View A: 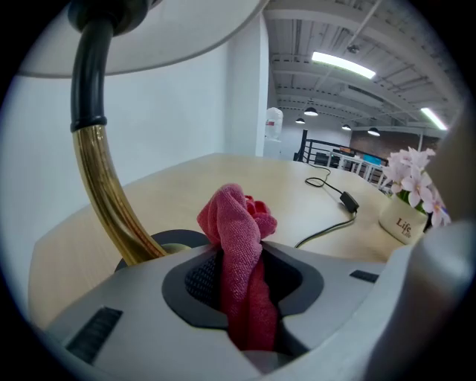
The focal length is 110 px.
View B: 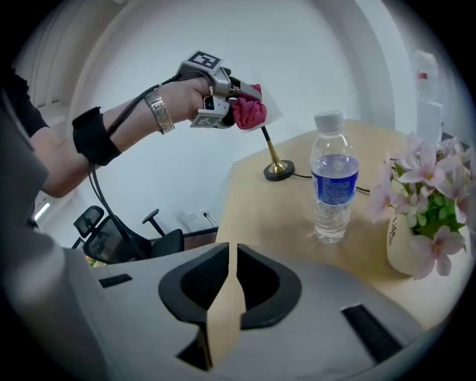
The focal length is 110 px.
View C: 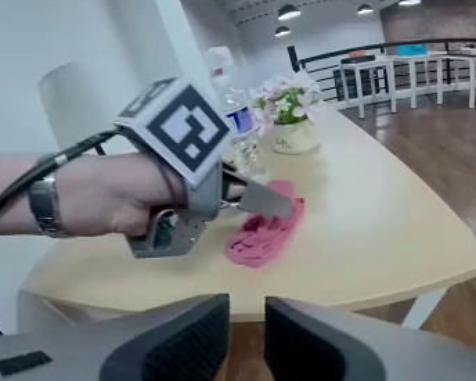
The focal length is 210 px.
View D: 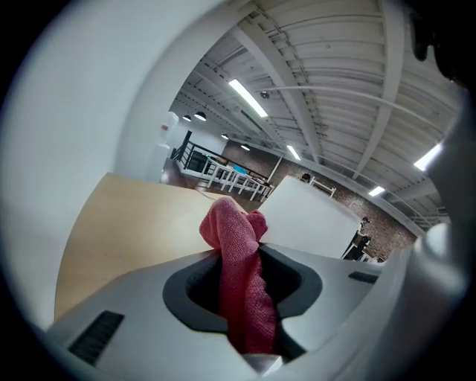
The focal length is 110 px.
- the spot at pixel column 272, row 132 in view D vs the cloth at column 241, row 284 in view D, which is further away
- the spot at pixel column 272, row 132 in view D
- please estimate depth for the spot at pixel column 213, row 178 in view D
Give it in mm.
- 3366 mm
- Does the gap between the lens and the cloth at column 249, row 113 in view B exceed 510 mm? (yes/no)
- no
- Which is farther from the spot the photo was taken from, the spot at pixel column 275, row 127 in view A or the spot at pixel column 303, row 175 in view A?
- the spot at pixel column 275, row 127 in view A
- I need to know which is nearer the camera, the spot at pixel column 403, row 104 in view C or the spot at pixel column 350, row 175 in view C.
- the spot at pixel column 350, row 175 in view C
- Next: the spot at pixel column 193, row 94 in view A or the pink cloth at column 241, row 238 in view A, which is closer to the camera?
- the pink cloth at column 241, row 238 in view A
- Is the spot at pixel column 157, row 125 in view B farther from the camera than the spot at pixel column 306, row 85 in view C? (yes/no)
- no
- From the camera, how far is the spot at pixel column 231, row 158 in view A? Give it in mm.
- 653 mm
